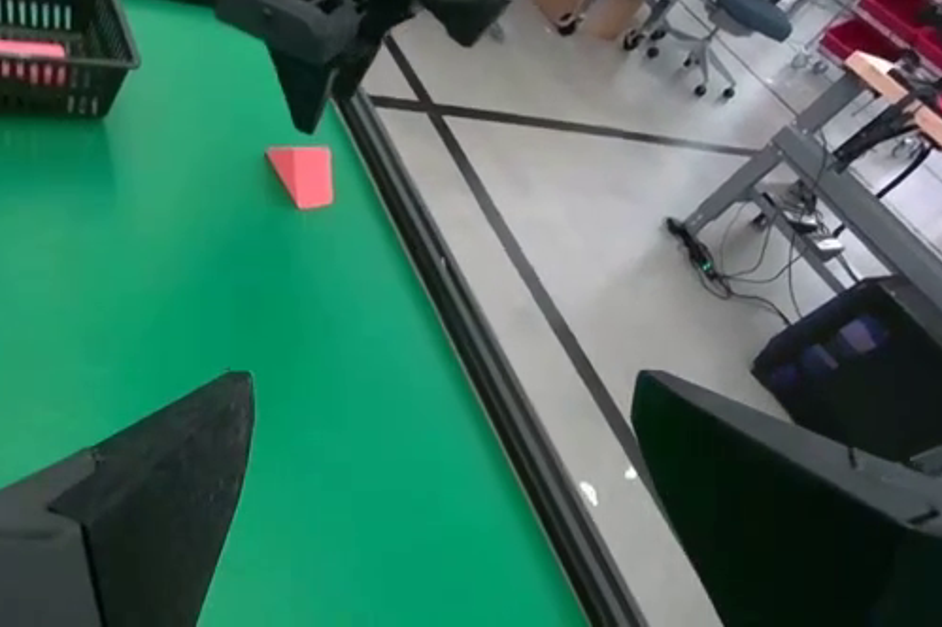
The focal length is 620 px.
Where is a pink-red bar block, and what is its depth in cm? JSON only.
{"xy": [299, 163], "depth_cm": 41.7}
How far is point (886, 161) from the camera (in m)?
2.726
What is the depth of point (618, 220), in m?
2.393
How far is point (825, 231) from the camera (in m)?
2.521
